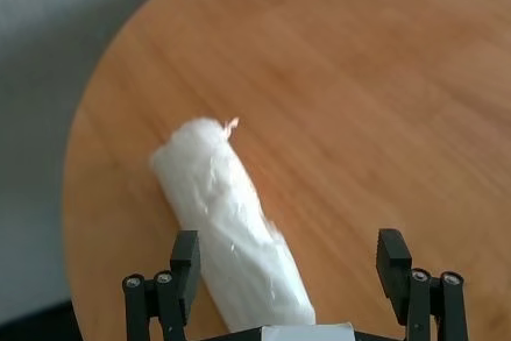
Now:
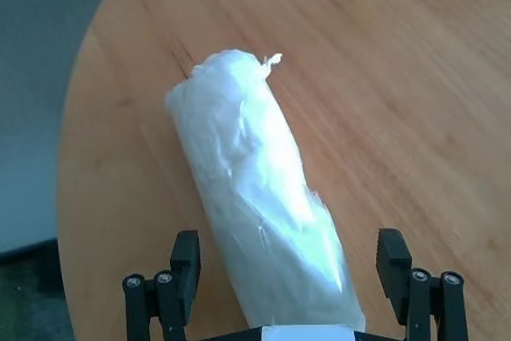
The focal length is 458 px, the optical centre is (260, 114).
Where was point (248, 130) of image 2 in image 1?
[218, 178]
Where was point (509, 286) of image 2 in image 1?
hidden
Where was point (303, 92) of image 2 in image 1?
[257, 147]
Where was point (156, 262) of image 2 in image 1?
hidden
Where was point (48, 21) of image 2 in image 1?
[24, 100]
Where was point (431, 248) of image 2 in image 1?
[362, 258]
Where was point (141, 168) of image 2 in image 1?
[132, 217]
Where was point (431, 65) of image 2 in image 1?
[354, 119]
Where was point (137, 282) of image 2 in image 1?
on the gripper
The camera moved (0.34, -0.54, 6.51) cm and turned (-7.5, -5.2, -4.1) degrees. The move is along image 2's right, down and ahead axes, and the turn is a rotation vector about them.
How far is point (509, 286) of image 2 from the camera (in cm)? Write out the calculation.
Match in image 1: hidden, so can't triangulate
Depth by eye ≈ 18.6 cm
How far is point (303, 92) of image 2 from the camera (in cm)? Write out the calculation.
Match in image 1: (257, 147)
Lens distortion: small
Corrected for the turn = (257, 147) rotated by (7.5, 5.2, 4.1) degrees = (298, 88)
Disparity in x = 298 - 303 = -5 px, too small to triangulate
Depth by eye ≈ 24.4 cm
